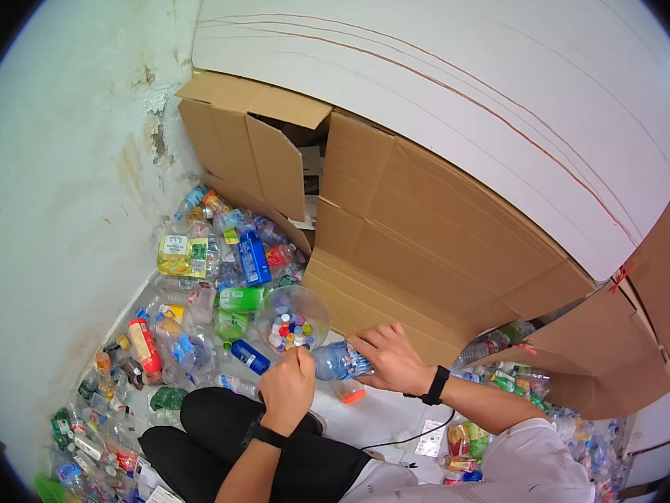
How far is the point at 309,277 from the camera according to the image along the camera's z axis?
92.5cm

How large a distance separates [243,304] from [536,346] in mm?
955

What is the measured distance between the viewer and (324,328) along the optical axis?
0.769m

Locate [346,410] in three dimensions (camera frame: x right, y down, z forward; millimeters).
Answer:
(36, 564, 791)

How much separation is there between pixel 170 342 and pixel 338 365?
2.131 ft

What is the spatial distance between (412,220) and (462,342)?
0.575 meters

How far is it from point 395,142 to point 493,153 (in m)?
0.177

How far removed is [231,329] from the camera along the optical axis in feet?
2.600

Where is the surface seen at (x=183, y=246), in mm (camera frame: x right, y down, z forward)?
(-514, -18, 760)

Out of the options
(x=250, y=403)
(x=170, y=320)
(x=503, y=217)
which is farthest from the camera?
(x=170, y=320)

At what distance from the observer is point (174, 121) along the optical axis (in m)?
0.602

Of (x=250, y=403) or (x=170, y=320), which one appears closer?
(x=250, y=403)

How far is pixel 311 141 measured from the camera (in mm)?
740

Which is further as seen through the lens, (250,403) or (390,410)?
(390,410)

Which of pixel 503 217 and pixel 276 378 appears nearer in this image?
pixel 276 378

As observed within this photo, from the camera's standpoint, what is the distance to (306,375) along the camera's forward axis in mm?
341

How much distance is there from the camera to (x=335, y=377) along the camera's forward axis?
0.392 metres

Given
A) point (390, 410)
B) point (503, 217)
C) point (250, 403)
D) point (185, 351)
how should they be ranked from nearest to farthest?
point (503, 217) → point (250, 403) → point (185, 351) → point (390, 410)

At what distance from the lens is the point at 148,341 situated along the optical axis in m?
0.680

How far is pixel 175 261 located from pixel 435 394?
0.834 m

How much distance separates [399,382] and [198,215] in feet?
2.694

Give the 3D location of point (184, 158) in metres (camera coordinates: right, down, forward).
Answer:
(-0.516, -0.319, 0.730)

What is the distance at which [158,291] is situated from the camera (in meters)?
0.884
